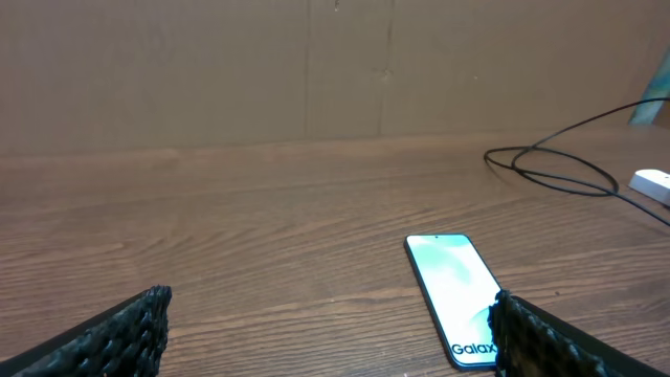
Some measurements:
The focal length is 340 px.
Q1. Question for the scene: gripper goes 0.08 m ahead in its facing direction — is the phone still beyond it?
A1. Yes

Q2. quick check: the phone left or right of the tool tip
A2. From what I can see, right.

